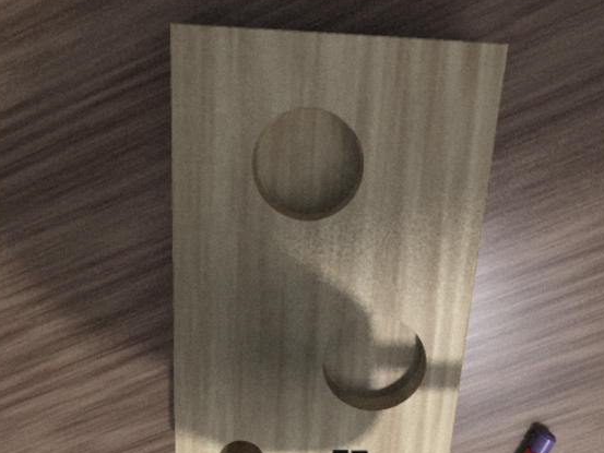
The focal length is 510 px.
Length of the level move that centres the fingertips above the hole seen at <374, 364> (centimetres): 2.0 centimetres
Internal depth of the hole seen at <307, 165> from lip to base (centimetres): 1.3 centimetres
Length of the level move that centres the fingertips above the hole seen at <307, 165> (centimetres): 8.1 centimetres
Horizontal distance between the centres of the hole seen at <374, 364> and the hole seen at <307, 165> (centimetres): 6.6 centimetres
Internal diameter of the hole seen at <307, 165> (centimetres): 3.3 centimetres
